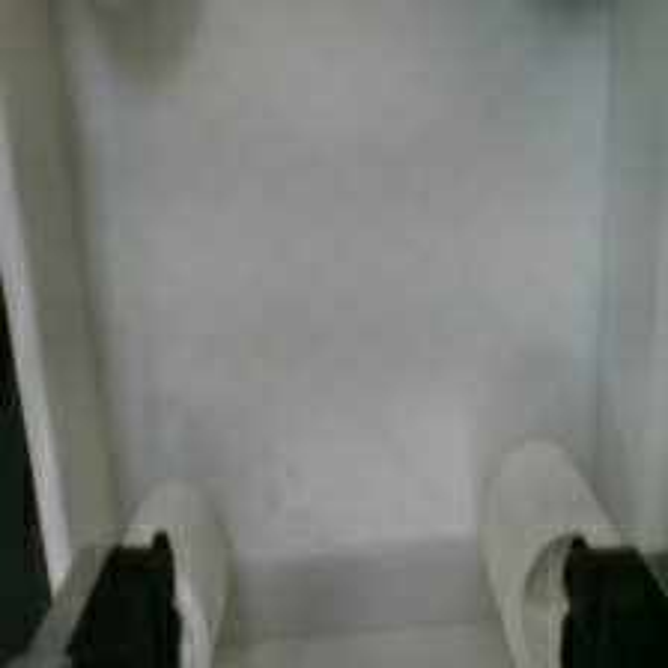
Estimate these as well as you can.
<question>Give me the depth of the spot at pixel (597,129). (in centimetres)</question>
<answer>13.3 centimeters</answer>
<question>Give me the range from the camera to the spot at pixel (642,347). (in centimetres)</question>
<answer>12.7 centimeters</answer>
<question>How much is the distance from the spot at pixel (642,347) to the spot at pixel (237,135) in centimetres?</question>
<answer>11.6 centimeters</answer>
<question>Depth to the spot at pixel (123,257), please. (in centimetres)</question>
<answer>14.1 centimeters</answer>
